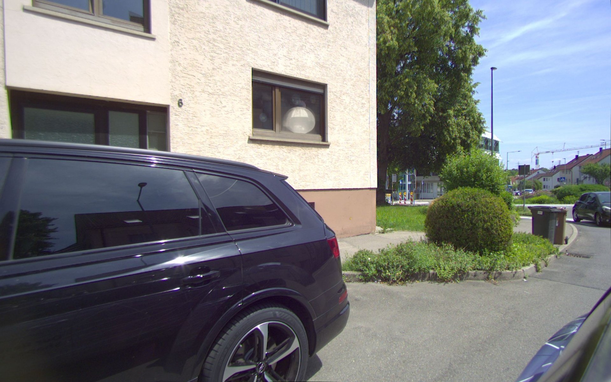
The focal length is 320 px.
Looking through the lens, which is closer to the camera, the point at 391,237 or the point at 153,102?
the point at 153,102

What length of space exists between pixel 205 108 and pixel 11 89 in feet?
8.79

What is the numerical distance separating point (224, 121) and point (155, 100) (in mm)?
1240

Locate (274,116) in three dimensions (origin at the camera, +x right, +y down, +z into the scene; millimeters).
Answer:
(-576, -1469, 6832)

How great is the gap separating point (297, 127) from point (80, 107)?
4.09 meters

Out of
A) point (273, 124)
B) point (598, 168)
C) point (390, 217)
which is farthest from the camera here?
point (598, 168)

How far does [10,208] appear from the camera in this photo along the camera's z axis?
1.37 m

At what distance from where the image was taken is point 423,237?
6.39 metres

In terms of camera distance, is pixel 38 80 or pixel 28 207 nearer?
pixel 28 207

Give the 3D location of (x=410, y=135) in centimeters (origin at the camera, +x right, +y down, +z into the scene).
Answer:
(606, -276, 1754)

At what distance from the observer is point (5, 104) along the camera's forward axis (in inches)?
167

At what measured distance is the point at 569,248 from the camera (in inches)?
306

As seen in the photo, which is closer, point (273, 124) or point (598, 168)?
point (273, 124)

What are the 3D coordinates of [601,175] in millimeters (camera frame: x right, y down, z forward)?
(71956, -2834, 75750)

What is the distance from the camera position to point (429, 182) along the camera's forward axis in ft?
186

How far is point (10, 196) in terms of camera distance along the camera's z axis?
136 cm

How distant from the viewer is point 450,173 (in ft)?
43.1

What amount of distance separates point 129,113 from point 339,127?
4483mm

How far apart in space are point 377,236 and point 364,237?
460 millimetres

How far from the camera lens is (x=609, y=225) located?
43.6ft

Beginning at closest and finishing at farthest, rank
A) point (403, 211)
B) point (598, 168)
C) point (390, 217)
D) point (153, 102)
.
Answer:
point (153, 102), point (390, 217), point (403, 211), point (598, 168)

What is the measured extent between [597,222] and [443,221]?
13569mm

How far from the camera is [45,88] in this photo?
449 centimetres
